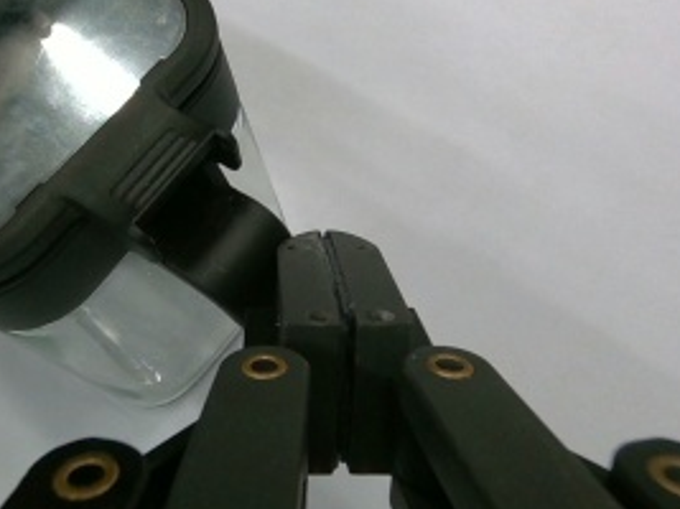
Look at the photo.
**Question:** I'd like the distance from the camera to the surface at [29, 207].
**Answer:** 8.4 cm.

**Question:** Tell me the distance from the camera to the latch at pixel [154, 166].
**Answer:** 8.6 cm.

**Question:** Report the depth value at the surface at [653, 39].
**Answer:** 20.2 cm.

